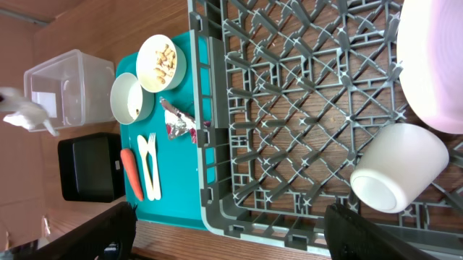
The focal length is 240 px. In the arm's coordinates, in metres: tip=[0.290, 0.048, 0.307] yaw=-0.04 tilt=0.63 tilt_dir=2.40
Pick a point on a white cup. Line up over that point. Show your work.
White cup: at (404, 159)
Where the gripper would land: (326, 144)
Error right in the picture ≈ 0.085 m
Error up in the picture ≈ -0.002 m
Picture right, in the arm's axes = (cos(yaw), sin(yaw)) = (cos(-0.04), sin(-0.04)) = (0.999, -0.040)
Picture up, in the arm's axes = (-sin(yaw), cos(yaw)) = (0.040, 0.999)
Move = error right · picture right + error up · picture up = 0.085 · (0.999, -0.040) + (-0.002) · (0.040, 0.999) = (0.085, -0.005) m
Target = tip + move = (0.290, 0.048) + (0.085, -0.005) = (0.375, 0.043) m
Length of the move = √(0.085² + (-0.005)²) = 0.085 m
Lined up already (within 0.02 m)? 0.085 ≥ 0.02, so no
